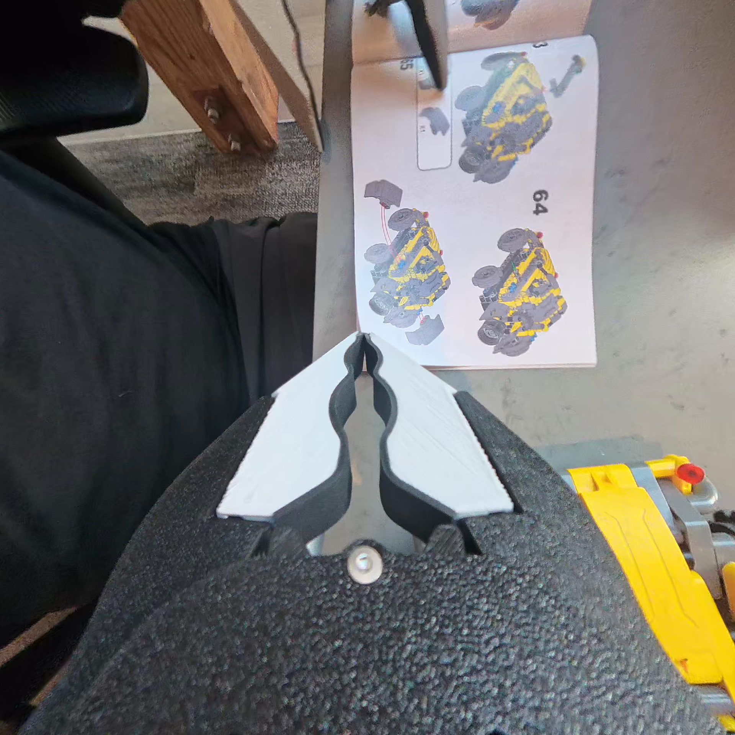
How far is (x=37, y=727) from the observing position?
0.128 ft

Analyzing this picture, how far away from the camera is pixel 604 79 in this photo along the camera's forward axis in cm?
16.8

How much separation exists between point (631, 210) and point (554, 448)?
0.132m

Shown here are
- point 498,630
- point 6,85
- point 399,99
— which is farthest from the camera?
point 6,85

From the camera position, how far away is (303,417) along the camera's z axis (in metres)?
0.087

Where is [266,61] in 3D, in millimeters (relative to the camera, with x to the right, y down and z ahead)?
(-48, -144, 145)

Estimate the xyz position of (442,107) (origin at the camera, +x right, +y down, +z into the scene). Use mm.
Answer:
(43, -150, 178)

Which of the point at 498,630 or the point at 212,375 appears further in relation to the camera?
the point at 212,375

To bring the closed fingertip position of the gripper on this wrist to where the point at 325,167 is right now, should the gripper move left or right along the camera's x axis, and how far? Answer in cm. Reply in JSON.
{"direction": "left", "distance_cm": 2.5}

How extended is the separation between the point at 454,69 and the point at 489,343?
15.9cm

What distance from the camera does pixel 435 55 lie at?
15.4cm

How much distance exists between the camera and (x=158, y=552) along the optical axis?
0.057 metres

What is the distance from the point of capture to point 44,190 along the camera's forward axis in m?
0.215

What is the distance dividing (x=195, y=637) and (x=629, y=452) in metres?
0.194

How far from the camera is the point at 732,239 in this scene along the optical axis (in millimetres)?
156

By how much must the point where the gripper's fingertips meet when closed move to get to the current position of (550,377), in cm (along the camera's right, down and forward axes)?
(9.8, 1.9, 1.2)

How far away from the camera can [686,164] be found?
0.160m

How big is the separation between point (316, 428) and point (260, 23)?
0.581 feet

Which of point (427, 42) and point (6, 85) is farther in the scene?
point (6, 85)

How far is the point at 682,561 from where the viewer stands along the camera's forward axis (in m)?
0.112

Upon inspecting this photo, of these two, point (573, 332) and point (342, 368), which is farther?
point (573, 332)

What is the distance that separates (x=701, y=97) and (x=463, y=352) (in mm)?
179

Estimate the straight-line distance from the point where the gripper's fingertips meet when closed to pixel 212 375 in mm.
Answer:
153

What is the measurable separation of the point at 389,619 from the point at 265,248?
31.8 centimetres

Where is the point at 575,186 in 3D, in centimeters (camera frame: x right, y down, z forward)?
(11.3, -9.8, 16.7)

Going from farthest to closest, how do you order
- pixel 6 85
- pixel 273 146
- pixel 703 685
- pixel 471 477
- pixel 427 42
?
pixel 273 146, pixel 6 85, pixel 427 42, pixel 703 685, pixel 471 477

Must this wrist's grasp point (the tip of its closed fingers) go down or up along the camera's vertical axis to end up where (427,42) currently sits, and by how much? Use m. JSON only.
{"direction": "up", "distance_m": 0.147}
